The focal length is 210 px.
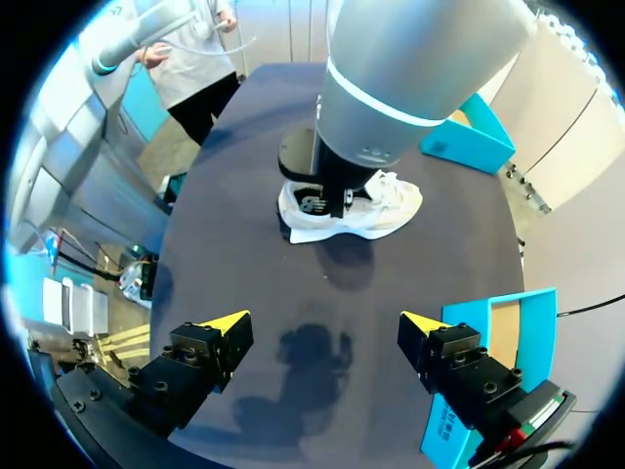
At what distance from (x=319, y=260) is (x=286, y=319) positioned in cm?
12.9

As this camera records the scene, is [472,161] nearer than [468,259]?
No

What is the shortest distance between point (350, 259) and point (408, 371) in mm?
260

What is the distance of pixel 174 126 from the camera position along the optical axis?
159.9 cm

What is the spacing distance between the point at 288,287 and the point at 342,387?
8.58 inches

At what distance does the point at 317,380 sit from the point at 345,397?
6.4cm

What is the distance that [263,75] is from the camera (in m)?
0.64

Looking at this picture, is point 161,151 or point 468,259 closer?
point 468,259

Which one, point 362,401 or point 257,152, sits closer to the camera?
point 362,401

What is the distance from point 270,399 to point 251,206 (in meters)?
0.40

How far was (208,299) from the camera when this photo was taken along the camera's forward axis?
1.160ft

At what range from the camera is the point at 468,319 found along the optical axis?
272 millimetres

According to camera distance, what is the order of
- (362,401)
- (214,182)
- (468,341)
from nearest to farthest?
1. (468,341)
2. (362,401)
3. (214,182)

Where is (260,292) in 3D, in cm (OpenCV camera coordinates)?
(-12.4, 9.8, 36.5)

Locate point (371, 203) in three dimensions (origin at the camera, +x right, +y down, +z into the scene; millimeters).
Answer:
(74, -60, 325)

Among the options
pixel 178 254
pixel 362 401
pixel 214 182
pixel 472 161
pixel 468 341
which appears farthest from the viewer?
pixel 472 161

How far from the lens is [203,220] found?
40.9 centimetres

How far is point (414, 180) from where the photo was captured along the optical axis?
1.524 ft

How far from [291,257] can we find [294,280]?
1.80 inches

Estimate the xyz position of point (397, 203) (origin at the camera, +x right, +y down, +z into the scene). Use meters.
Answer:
(0.132, -0.067, 0.359)

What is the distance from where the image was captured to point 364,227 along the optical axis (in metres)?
0.37

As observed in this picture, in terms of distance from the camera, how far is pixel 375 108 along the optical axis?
10.1cm

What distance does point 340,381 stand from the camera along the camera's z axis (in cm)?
31.5
